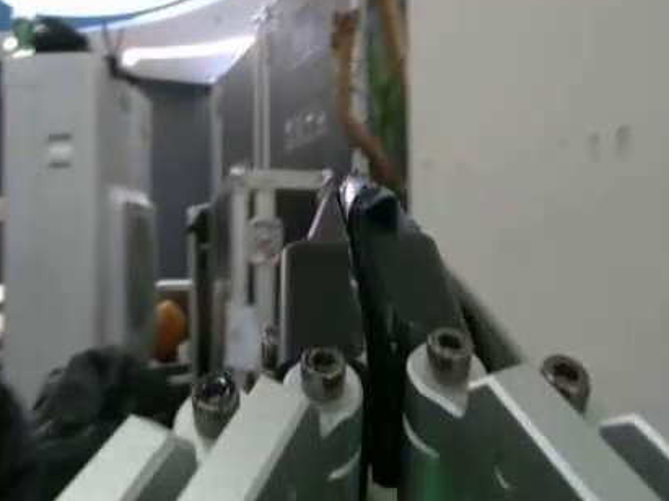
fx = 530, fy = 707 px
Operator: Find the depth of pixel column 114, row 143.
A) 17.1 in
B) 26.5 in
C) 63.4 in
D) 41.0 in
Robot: C
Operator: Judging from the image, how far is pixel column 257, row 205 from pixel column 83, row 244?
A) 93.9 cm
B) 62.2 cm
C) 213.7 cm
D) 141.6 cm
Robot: B
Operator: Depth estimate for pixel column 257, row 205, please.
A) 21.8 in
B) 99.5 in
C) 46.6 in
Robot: C
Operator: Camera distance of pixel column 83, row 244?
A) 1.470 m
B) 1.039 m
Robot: A
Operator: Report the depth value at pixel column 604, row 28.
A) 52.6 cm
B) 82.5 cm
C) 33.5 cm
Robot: A
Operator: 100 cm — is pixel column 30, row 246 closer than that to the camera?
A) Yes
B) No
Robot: B
